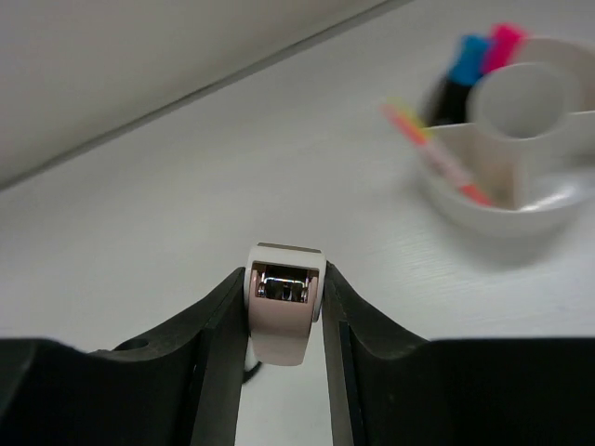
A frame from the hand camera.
What is the distance between the camera and the round white tub seen at (x=521, y=195) (centimeters)? Use a full sentence.
=> In this image, the depth of the round white tub seen at (x=521, y=195) is roughly 27.5cm.
Can you estimate how far the thin yellow-to-red pen seen at (x=437, y=153) is from the round white tub seen at (x=521, y=195) (centimeters)? Use a full sentence.
=> Taking depth into account, the round white tub seen at (x=521, y=195) and the thin yellow-to-red pen seen at (x=437, y=153) are 6.9cm apart.
Depth reading at the thin yellow-to-red pen seen at (x=437, y=153) (centimeters)? Use a full sentence.
=> The range from the camera to the thin yellow-to-red pen seen at (x=437, y=153) is 29.1cm.
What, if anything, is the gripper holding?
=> A small white and pale pink object with a metallic part
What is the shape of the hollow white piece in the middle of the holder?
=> Cylindrical, like a tube
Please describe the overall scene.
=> Two black gripper fingers hold a small white and pale pink object with a shiny metallic part above a plain, light-coloured surface. In the blurred background at the upper right stands a white rounded holder containing several colourful pen-like items.
